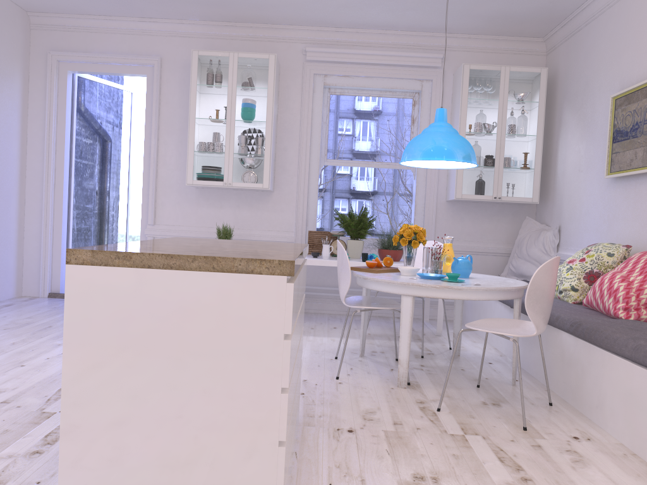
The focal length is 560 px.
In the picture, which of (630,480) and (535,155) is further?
(535,155)

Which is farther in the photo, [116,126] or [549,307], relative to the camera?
[116,126]

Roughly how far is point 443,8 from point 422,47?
72cm

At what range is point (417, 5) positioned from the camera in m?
5.02

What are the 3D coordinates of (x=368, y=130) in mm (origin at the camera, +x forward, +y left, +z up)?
(5961, -481, 1193)

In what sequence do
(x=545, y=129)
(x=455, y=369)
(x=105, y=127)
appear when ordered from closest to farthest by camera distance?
1. (x=455, y=369)
2. (x=545, y=129)
3. (x=105, y=127)

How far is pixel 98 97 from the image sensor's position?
637cm

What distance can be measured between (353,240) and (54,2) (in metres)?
3.70

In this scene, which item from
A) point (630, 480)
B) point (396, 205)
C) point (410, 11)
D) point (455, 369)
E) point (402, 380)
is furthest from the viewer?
point (396, 205)

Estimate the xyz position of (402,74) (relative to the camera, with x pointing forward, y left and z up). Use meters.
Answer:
(5.79, -0.82, 1.74)

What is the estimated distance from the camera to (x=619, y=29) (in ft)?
14.1

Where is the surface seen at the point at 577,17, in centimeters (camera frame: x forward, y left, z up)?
(501, -227, 201)

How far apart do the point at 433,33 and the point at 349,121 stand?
1.22m

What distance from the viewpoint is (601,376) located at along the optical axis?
9.25 feet

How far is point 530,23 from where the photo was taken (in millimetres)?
5300

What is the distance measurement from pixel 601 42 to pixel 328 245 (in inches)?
111

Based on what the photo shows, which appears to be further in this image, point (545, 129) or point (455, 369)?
point (545, 129)

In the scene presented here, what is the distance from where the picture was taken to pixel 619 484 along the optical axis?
217cm

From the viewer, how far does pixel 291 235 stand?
19.2ft

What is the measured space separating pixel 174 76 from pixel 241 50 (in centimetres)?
74

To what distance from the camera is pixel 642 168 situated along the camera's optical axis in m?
3.77

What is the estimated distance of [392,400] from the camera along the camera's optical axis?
3067 mm

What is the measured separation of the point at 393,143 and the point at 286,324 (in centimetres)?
463
